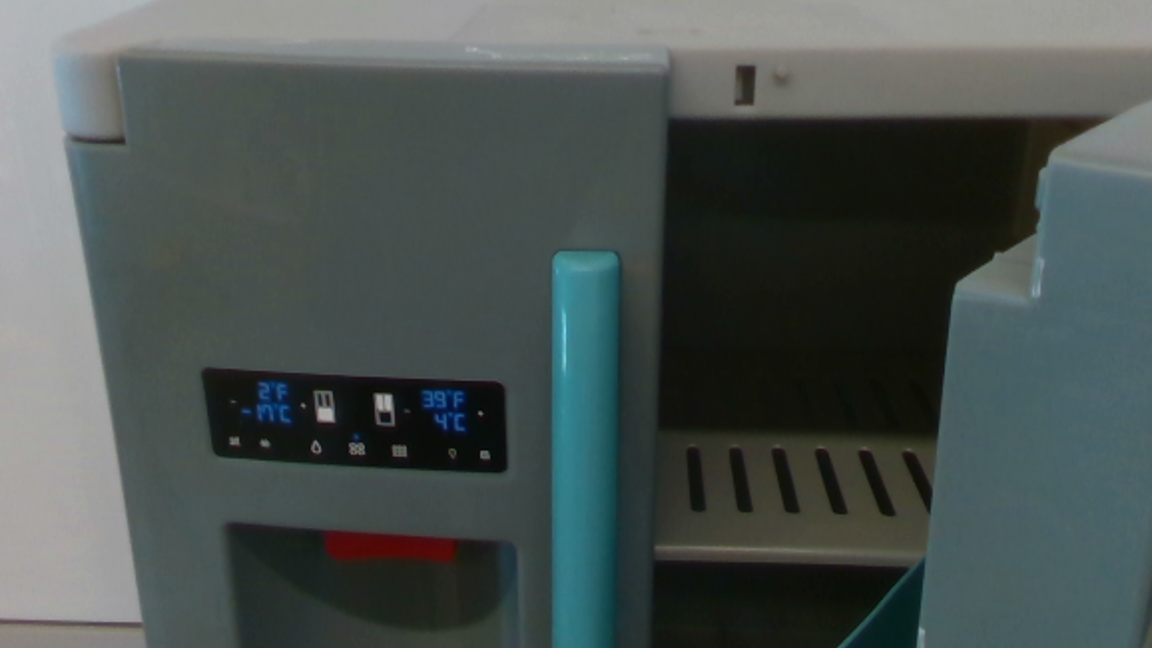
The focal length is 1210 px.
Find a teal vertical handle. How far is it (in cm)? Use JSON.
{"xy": [584, 447], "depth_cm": 31.4}
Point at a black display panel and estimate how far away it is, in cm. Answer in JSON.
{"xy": [355, 421], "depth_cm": 33.0}
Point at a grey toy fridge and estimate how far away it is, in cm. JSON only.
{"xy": [367, 208], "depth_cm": 30.6}
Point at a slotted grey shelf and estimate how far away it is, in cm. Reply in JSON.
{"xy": [796, 497], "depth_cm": 42.6}
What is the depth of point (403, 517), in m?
0.342
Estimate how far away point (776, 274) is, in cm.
54.5
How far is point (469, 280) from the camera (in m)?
0.312
